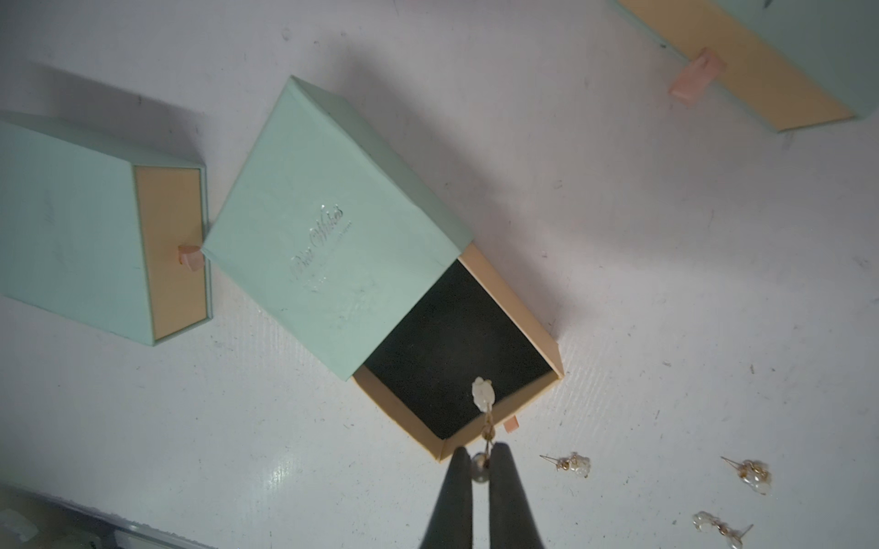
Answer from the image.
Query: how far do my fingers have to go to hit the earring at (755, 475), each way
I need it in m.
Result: right: 0.173 m, down: 0.086 m and forward: 0.052 m
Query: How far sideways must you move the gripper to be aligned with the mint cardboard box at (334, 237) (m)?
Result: left: 0.056 m
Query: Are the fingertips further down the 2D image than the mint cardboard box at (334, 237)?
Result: yes
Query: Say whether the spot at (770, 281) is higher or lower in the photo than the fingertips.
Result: higher
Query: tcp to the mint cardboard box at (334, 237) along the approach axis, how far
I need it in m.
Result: about 0.066 m
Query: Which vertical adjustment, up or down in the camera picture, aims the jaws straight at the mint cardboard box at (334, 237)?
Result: up
